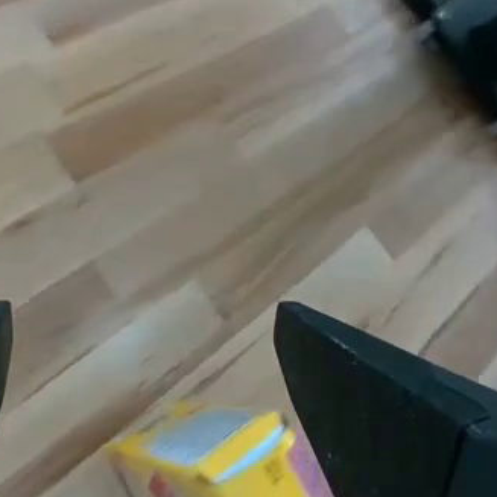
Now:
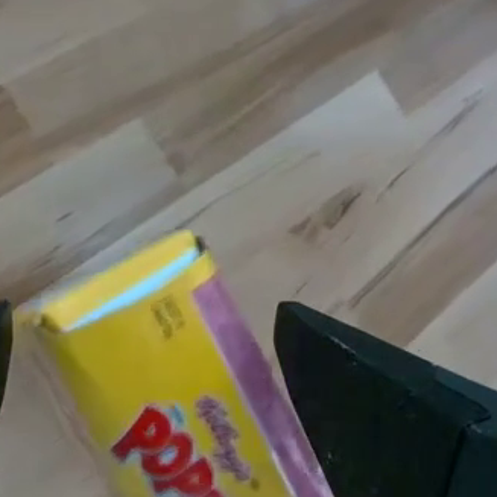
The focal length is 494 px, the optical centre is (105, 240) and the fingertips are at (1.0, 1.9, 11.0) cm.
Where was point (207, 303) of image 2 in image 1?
[294, 460]
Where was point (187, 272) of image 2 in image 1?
[280, 442]
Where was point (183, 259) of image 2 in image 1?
[275, 432]
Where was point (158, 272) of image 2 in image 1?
[261, 443]
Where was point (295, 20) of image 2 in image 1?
[303, 190]
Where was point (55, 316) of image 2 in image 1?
[206, 474]
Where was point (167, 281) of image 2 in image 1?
[269, 449]
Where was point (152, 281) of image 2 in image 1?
[259, 449]
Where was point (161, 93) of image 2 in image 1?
[210, 256]
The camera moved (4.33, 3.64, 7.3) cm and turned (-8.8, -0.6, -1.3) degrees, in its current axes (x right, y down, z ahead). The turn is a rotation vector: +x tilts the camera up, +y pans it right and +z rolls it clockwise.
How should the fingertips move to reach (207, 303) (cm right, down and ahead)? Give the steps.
In image 1: (294, 460)
Lens distortion: small
Corrected for the turn = (294, 460) rotated by (8.8, 0.6, 1.3) degrees = (286, 379)
Disparity in x = 286 - 207 = 79 px
Pixels from centre = 286 - 105 = 181 px
Depth = (focal length · move right - pixels from centre · move ahead) / disparity = (494 · 4.33 - 181 · 7.3) / 79 = (2139.02 - 1321.3) / 79 = 817.72 / 79 = 10.4 cm
Right of the camera = (x - centre x) · depth / focal length = (207 - 105) · 10.4 / 494 = 2.1 cm
Down from the camera = (y - centre y) · depth / focal length = (303 - 240) · 10.4 / 494 = 1.3 cm
From the fingertips = (right, down, depth) - fingertips = (2.1, 1.3, 10.4) - (1.0, 1.9, 11.0) = (1.1, -0.6, -0.6) cm
Is that point where the fingertips would close? yes
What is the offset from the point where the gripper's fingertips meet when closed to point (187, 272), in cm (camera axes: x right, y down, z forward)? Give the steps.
In image 1: (280, 442)
Lens distortion: small
Corrected for the turn = (280, 442) rotated by (8.8, 0.6, 1.3) degrees = (274, 362)
Disparity in y = 362 - 272 = 90 px
Pixels from centre = 362 - 240 = 122 px
Depth = (focal length · move down - pixels from centre · move ahead) / disparity = (494 · 3.64 - 122 · 7.3) / 90 = (1798.16 - 890.6) / 90 = 907.56 / 90 = 10.1 cm
Right of the camera = (x - centre x) · depth / focal length = (187 - 105) · 10.1 / 494 = 1.7 cm
Down from the camera = (y - centre y) · depth / focal length = (272 - 240) · 10.1 / 494 = 0.7 cm
From the fingertips = (right, down, depth) - fingertips = (1.7, 0.7, 10.1) - (1.0, 1.9, 11.0) = (0.7, -1.2, -0.9) cm
Is that point where the fingertips would close? maybe
